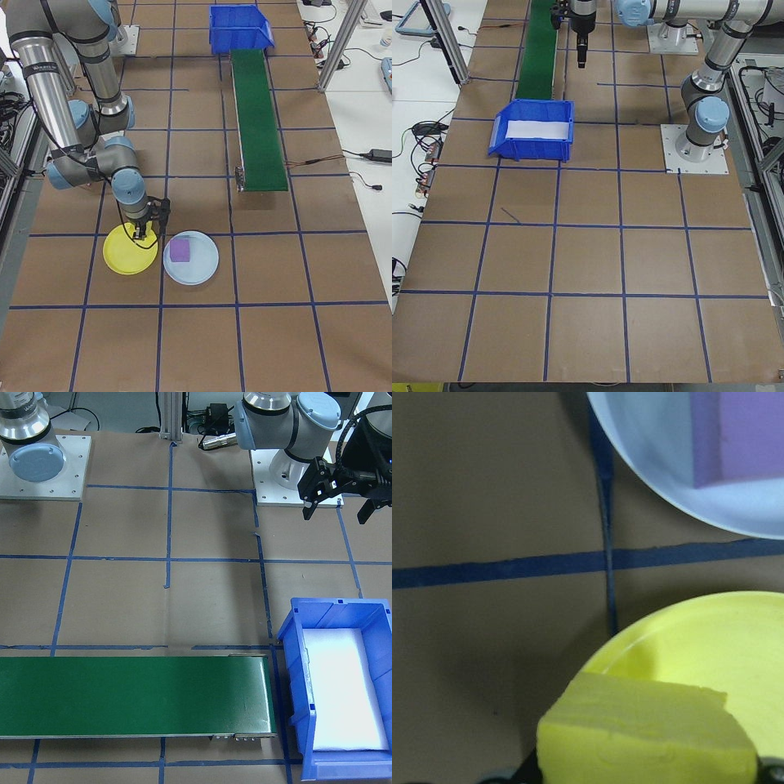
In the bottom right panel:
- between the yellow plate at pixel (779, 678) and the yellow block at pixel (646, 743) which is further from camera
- The yellow plate, by depth.
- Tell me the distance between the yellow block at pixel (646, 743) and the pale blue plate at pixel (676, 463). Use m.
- Somewhere around 0.130 m.
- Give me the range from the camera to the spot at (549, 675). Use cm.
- Its depth is about 21.8 cm.
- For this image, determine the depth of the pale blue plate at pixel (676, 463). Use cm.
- Roughly 18.7 cm.
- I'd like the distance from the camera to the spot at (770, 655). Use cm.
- I'd estimate 20.0 cm.
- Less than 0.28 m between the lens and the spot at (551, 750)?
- Yep.
